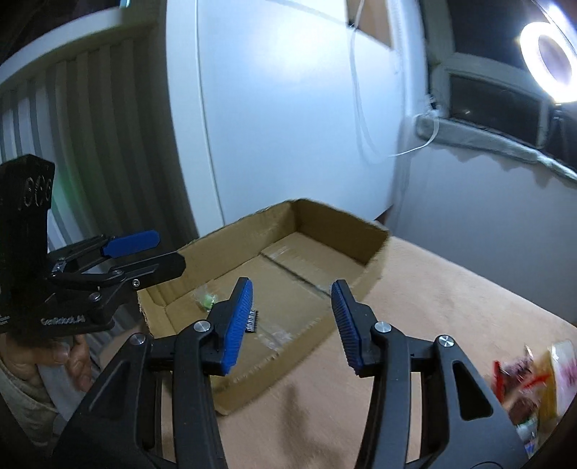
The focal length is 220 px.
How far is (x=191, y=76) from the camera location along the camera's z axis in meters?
0.180

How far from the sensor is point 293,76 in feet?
0.905

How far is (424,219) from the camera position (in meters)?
0.661

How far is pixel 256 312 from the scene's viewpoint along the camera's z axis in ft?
0.754

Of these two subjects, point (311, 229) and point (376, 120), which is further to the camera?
point (376, 120)

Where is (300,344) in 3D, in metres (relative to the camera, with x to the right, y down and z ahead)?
(0.008, 0.088, 0.151)

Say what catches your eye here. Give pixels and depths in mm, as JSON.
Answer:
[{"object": "tan-covered table", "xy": [451, 299], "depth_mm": 215}]

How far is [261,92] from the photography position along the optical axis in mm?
254

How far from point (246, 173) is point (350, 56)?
330mm

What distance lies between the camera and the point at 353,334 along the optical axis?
7.5 cm

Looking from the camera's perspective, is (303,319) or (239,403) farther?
(303,319)

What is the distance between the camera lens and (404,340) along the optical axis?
6.6 centimetres

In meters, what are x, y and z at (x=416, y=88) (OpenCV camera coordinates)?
(0.455, -0.501, 0.583)

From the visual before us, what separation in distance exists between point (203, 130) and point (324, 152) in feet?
0.765

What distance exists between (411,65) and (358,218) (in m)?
0.676

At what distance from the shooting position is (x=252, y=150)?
0.926 ft

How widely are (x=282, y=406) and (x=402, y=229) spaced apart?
0.753 metres

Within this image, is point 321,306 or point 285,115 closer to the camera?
point 321,306
